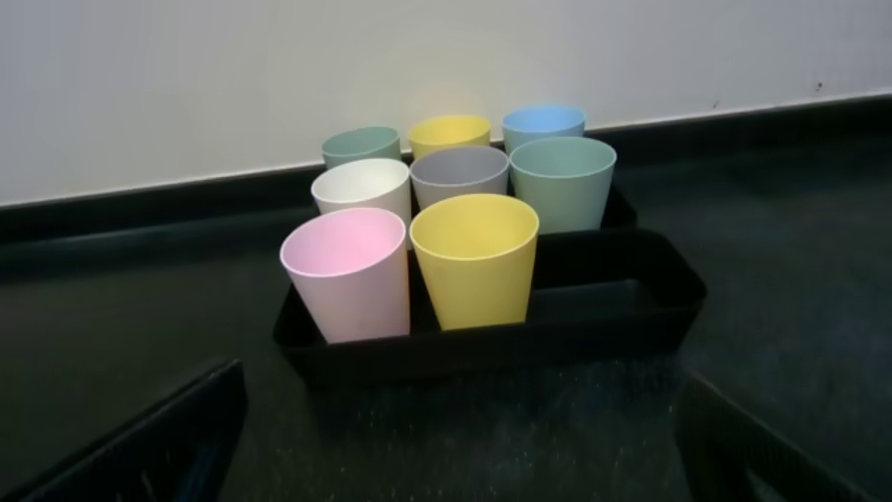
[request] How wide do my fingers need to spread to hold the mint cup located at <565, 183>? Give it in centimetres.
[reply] Approx. 6.5 centimetres.
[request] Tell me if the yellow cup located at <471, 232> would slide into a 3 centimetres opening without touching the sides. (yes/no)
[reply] No.
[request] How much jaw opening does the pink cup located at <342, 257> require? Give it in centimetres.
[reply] Approx. 6.5 centimetres.
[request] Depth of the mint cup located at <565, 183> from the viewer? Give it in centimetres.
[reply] Approx. 30.2 centimetres.
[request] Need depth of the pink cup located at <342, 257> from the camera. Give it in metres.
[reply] Approx. 0.300 metres.
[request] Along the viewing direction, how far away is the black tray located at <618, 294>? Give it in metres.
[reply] Approx. 0.320 metres.
